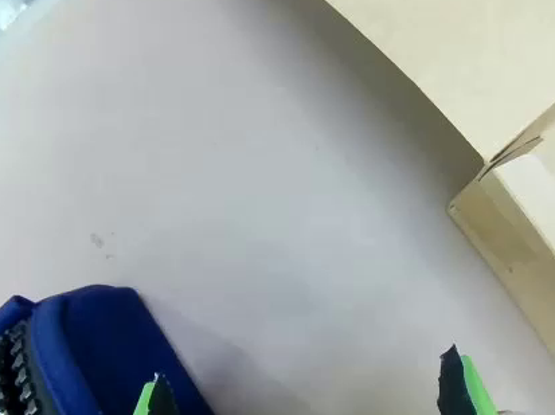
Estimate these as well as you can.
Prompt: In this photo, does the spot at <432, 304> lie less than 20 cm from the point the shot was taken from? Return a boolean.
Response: false

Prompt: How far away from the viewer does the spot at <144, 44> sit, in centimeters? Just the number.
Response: 28.7

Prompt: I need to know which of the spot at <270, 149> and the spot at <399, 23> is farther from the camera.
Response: spot at <270, 149>

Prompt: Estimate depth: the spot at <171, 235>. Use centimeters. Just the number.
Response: 26.2

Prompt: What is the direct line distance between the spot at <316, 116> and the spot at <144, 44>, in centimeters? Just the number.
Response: 12.0

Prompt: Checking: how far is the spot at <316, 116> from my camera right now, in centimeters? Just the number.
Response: 26.2

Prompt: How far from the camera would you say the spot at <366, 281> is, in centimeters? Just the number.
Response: 24.3

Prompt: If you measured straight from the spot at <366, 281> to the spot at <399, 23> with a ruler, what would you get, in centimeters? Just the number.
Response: 12.8

